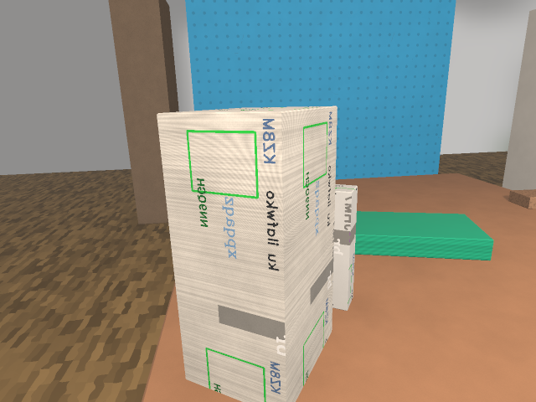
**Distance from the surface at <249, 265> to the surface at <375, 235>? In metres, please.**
Around 0.286 metres.

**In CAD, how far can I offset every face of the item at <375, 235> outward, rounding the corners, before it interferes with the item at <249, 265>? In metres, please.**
Around 0.154 metres.

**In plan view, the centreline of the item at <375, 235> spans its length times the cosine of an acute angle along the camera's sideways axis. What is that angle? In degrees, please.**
Around 10°.

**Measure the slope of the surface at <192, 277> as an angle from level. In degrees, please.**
Around 90°.

